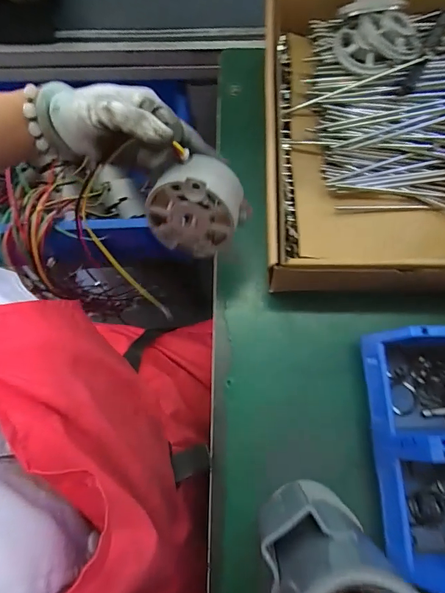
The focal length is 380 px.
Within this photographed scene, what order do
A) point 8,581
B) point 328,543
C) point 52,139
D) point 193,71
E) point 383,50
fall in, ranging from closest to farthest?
1. point 8,581
2. point 328,543
3. point 52,139
4. point 383,50
5. point 193,71

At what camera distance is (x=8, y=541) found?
19.2 centimetres

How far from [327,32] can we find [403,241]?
11.32 inches

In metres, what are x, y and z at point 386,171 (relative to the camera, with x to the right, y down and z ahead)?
(0.192, -0.148, 0.418)

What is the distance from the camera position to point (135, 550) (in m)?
0.249

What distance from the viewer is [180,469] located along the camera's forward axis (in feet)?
1.278

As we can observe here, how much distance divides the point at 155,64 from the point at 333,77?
298mm

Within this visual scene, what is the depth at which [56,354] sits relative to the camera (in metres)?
0.249

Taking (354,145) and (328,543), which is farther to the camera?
(354,145)

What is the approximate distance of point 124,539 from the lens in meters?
0.245

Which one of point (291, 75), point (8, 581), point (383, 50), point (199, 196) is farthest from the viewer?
point (291, 75)

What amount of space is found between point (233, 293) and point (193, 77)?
0.378 meters

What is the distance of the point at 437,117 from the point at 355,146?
0.103m

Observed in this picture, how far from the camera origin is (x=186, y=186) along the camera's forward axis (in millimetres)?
305

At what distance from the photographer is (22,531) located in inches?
7.84

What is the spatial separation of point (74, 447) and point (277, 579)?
0.473 feet

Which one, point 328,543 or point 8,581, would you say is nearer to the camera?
point 8,581

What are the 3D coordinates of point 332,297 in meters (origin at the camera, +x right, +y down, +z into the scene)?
(0.129, -0.002, 0.435)

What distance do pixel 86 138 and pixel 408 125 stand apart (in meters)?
0.350

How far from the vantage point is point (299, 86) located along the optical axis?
0.436 m

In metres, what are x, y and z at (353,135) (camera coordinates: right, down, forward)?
(0.153, -0.190, 0.417)

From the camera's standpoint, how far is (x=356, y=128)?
417 mm

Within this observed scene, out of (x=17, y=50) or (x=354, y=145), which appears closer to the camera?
(x=354, y=145)
